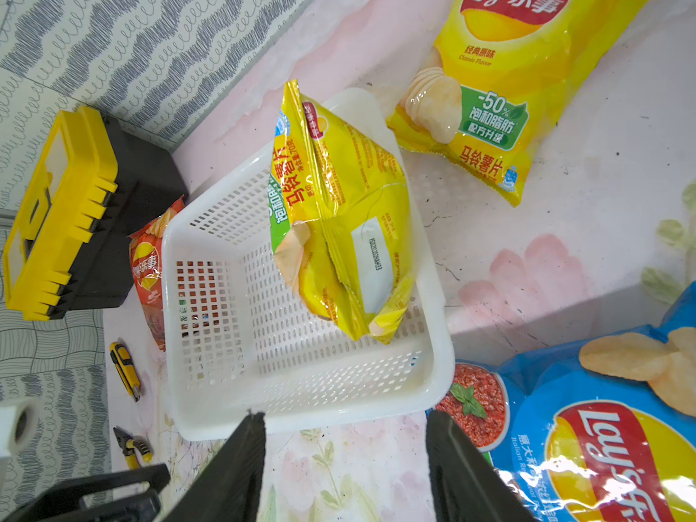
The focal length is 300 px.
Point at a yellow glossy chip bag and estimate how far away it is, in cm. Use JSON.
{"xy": [519, 48], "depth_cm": 24.3}
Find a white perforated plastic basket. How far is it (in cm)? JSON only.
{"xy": [254, 355], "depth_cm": 44.6}
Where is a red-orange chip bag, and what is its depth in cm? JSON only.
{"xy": [146, 263], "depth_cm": 48.3}
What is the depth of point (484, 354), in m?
0.290
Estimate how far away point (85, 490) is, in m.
0.236
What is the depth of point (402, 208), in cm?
20.0
